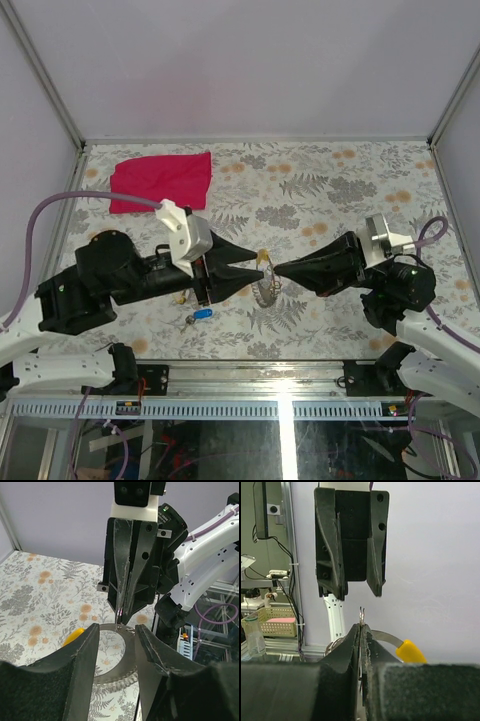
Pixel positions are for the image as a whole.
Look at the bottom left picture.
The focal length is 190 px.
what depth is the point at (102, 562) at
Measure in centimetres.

90.6 centimetres

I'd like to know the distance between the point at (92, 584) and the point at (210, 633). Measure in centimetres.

78.9 centimetres

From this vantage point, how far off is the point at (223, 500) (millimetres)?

616 millimetres

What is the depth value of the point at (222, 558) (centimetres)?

45.2 centimetres

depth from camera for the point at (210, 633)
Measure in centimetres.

114.6 centimetres

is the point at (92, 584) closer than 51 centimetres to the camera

no

